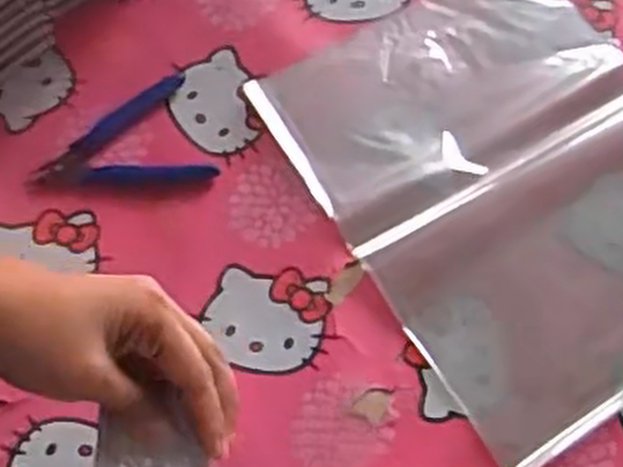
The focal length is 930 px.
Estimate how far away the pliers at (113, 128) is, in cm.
66.1
